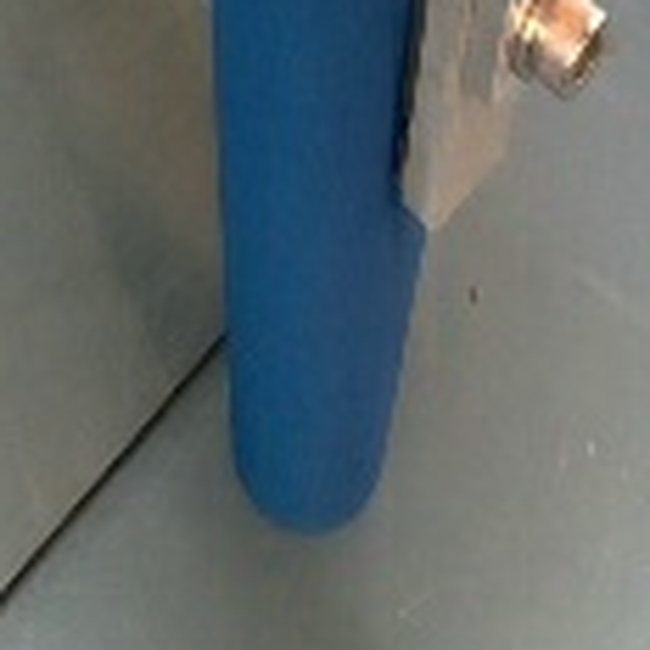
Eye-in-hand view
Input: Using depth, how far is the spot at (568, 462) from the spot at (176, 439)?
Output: 10.3 centimetres.
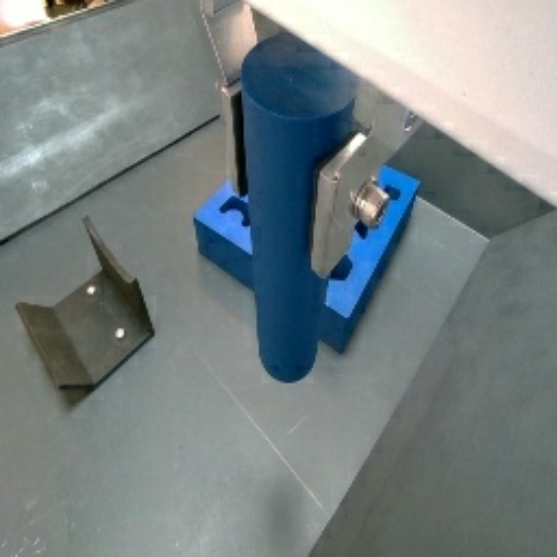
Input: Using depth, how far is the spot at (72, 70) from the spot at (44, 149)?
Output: 11.6 centimetres.
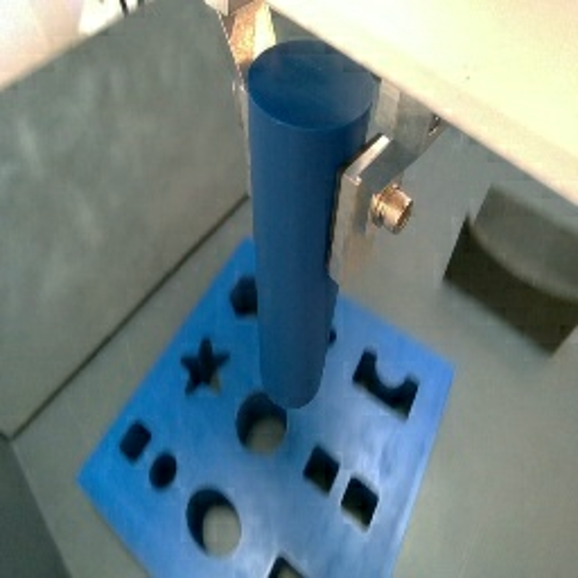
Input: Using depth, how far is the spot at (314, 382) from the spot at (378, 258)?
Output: 24.1 centimetres.
